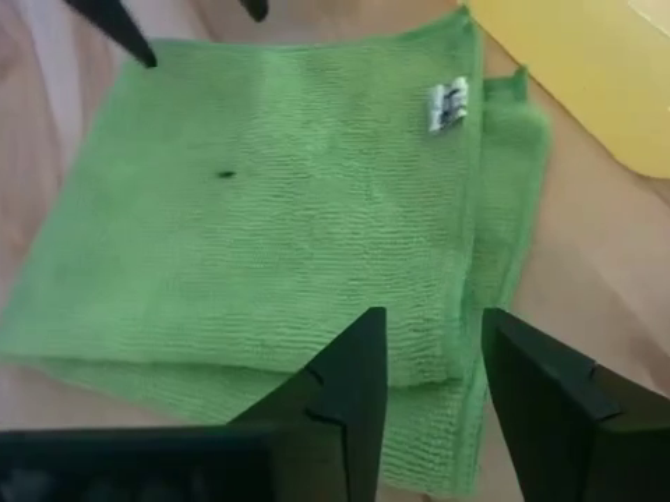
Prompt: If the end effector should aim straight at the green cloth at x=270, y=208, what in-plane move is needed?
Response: left 0.065 meters and up 0.006 meters

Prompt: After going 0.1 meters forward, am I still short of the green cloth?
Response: no

